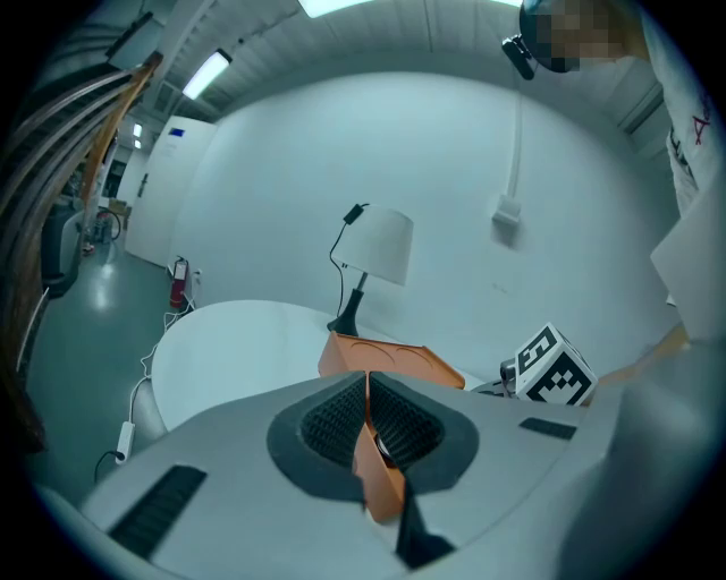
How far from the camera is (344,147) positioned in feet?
2.281

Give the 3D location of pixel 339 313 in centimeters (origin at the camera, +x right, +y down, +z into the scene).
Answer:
(-10.2, 10.3, 67.3)

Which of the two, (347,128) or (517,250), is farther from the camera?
(347,128)

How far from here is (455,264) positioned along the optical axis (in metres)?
0.551

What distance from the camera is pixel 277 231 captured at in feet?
2.618

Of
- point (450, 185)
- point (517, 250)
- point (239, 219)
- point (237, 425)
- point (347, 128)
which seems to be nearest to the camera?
point (237, 425)

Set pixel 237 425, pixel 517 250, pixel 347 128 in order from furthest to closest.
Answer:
pixel 347 128, pixel 517 250, pixel 237 425

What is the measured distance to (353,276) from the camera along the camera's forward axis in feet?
2.172

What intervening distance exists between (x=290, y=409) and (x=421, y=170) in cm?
78.1

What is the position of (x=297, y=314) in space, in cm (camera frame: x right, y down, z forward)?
(-20.3, 8.1, 49.1)

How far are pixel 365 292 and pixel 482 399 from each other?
22.83 inches

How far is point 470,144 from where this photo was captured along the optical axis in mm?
522

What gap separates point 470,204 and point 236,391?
79.0 centimetres

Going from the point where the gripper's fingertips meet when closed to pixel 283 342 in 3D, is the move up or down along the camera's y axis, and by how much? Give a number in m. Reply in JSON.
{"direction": "down", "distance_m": 0.061}

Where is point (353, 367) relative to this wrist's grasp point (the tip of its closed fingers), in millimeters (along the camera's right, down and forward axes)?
(-25, 60, 118)

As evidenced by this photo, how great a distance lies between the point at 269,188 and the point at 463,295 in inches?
43.83

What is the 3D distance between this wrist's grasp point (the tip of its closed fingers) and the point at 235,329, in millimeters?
322

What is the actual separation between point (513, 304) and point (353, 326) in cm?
55.2

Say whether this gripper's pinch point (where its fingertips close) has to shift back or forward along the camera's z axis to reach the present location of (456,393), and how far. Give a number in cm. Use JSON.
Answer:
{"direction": "back", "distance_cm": 3.6}

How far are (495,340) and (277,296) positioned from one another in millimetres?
936

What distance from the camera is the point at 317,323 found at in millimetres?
484

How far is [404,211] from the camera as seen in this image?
0.606m

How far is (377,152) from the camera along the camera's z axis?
64.4 cm

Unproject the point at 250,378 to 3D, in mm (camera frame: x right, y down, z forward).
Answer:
(-165, 132, 202)

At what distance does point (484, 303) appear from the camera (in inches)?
20.38

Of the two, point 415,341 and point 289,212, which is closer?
point 415,341

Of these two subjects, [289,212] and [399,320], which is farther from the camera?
[289,212]
